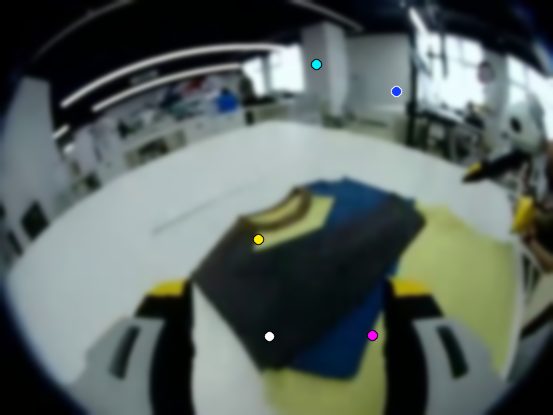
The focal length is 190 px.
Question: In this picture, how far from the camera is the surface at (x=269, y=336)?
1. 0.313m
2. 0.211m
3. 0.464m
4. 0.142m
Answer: 4. 0.142m

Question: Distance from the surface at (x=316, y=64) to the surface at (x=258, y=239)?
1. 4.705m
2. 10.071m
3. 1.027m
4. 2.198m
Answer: 1. 4.705m

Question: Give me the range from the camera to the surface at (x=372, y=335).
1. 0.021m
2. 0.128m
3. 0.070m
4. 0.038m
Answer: 2. 0.128m

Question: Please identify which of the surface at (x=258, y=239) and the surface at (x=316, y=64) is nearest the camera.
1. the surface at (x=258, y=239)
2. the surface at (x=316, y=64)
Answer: 1. the surface at (x=258, y=239)

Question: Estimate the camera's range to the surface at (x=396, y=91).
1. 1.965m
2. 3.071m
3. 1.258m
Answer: 2. 3.071m

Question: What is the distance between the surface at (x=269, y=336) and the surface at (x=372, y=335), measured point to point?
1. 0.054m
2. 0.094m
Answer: 2. 0.094m

